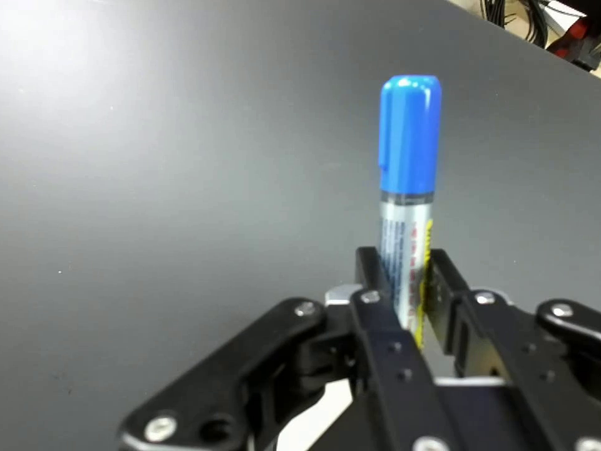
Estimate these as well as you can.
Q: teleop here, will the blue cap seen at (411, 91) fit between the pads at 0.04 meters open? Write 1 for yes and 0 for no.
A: 1
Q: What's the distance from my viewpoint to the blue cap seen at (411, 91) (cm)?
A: ~14.1 centimeters
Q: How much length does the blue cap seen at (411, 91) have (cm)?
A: ~3.7 centimeters
